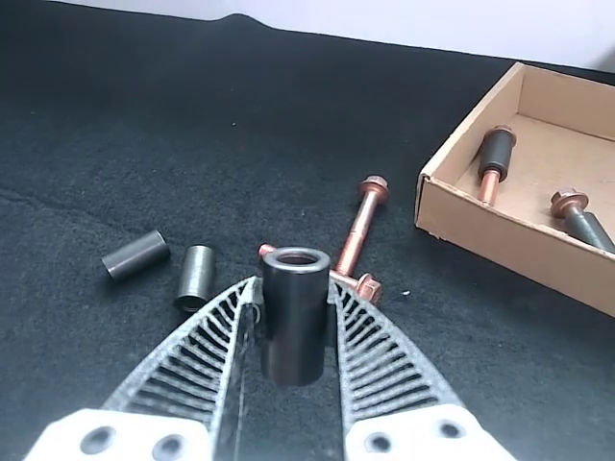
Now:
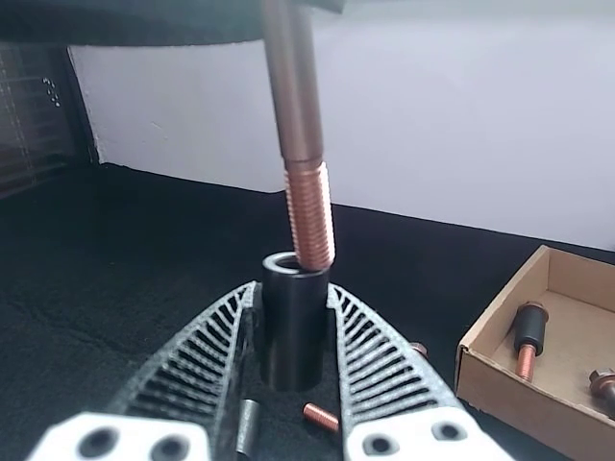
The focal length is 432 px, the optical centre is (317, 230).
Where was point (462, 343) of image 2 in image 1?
[424, 172]
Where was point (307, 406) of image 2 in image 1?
[263, 247]
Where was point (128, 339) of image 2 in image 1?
[62, 194]
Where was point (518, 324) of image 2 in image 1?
[484, 150]
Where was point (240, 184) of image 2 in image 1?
[174, 12]
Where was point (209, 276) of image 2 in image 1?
[147, 120]
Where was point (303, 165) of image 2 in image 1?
moved
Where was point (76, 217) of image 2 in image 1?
out of view
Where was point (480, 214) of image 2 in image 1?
[452, 33]
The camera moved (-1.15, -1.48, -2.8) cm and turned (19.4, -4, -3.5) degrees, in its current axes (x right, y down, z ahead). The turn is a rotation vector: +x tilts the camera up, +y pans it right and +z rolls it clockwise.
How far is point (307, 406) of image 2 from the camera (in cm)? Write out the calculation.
In image 1: (263, 247)
Lens distortion: small
Corrected for the turn = (263, 247) rotated by (-19.4, 4, 3.5) degrees = (285, 398)
Parallax in x = 285 - 307 = -22 px
Pixels from centre = 285 - 317 = -32 px
Depth = (focal length * move right - pixels from centre * move ahead) / parallax = (432 * (-1.15) - (-32) * (-2.8)) / (-22) = (-496.8 - 89.6) / (-22) = -586.4 / (-22) = 26.7 cm
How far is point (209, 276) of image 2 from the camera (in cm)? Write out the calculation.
In image 1: (147, 120)
Lens distortion: small
Corrected for the turn = (147, 120) rotated by (-19.4, 4, 3.5) degrees = (188, 261)
Parallax in x = 188 - 209 = -21 px
Pixels from centre = 188 - 317 = -129 px
Depth = (focal length * move right - pixels from centre * move ahead) / parallax = (432 * (-1.15) - (-129) * (-2.8)) / (-21) = (-496.8 - 361.2) / (-21) = -858 / (-21) = 40.9 cm
